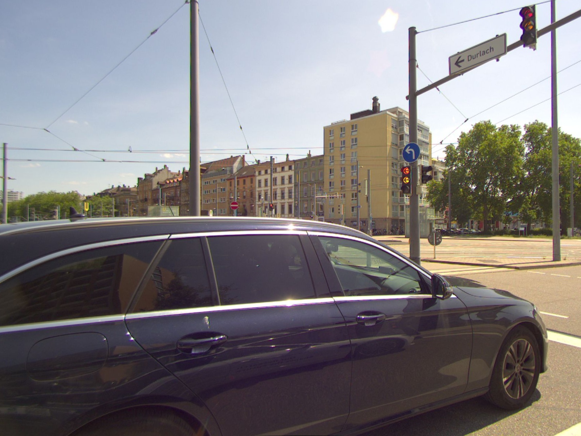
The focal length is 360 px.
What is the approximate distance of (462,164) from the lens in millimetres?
65312

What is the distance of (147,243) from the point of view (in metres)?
1.84

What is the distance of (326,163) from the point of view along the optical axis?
77723 millimetres

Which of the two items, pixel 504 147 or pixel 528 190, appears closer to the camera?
pixel 504 147

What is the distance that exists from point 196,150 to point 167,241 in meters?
7.89

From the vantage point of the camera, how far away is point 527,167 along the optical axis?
214 ft

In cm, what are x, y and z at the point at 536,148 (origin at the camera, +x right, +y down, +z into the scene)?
(4169, -1131, 5910)

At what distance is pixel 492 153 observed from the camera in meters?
56.0

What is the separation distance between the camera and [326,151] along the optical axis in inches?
3059

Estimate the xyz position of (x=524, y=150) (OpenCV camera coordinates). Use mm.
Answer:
(43846, -12120, 65516)

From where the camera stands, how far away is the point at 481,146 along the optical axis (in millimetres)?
58268

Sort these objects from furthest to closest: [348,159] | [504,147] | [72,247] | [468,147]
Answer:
1. [348,159]
2. [468,147]
3. [504,147]
4. [72,247]

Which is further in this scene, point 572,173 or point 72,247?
point 572,173

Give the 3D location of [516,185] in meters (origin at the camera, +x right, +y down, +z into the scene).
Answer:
(40.74, -5.65, 62.87)

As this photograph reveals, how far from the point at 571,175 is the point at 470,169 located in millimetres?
15614

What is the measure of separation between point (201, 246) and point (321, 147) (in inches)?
3085

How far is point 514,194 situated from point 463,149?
11638 millimetres

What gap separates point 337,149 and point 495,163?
30133mm

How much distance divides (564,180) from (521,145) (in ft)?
40.8

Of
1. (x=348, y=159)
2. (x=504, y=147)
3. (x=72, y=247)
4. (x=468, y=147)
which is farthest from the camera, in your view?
(x=348, y=159)

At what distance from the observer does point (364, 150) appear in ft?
232

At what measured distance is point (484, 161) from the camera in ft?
193

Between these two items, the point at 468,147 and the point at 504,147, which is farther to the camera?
the point at 468,147
